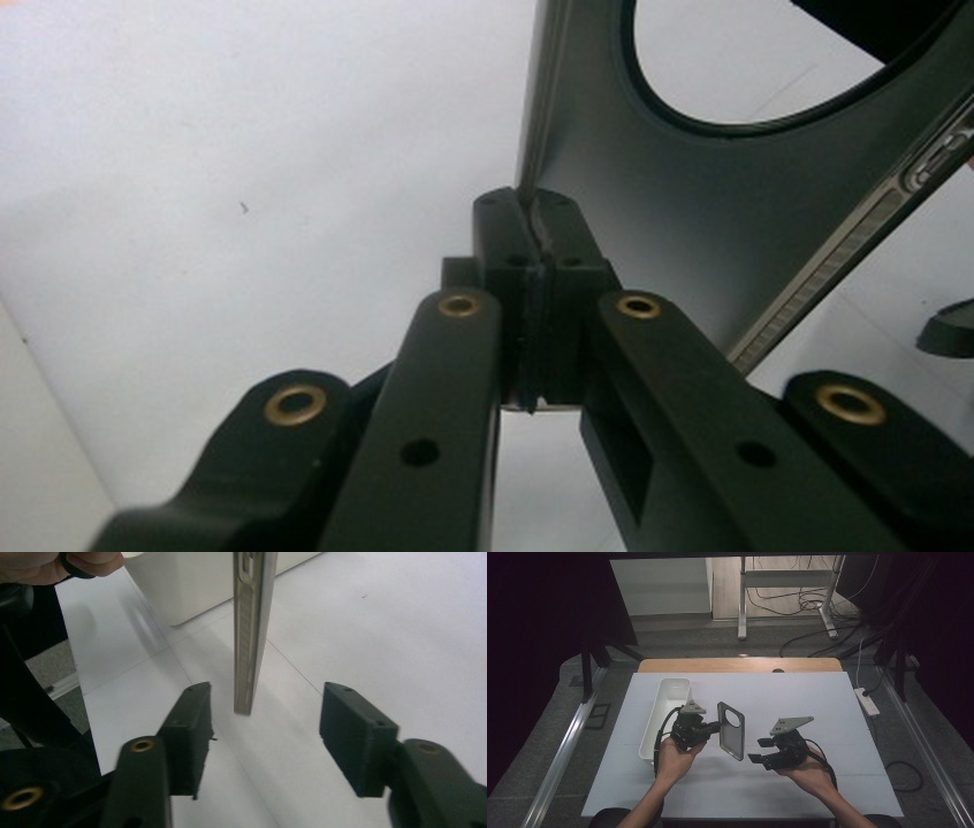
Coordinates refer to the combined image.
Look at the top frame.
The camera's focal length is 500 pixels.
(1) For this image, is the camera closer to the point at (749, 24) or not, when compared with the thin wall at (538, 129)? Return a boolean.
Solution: false
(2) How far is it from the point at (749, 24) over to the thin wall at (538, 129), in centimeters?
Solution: 39.8 centimeters
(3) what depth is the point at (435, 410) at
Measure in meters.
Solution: 0.060 meters
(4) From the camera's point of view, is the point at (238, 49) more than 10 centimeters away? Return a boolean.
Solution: true
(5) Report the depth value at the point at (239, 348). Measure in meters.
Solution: 0.202 meters
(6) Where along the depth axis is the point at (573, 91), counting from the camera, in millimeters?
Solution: 103 millimeters
